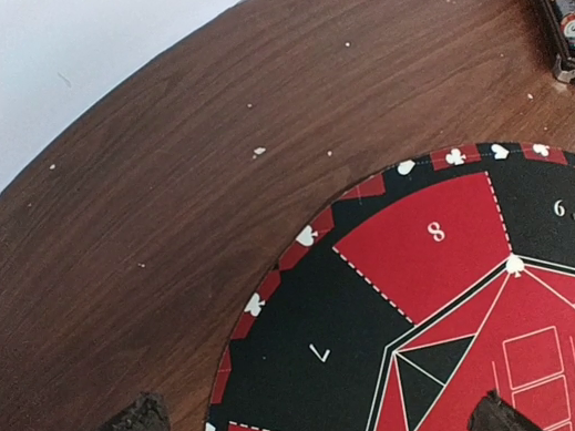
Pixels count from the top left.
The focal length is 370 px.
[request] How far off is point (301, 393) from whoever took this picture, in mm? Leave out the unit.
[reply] 221
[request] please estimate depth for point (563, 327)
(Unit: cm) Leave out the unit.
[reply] 20.8
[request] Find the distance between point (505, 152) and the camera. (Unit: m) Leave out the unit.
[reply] 0.262
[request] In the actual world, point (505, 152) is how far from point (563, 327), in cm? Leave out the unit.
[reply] 14.5
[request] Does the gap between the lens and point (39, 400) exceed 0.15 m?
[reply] yes
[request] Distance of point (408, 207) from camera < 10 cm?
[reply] no
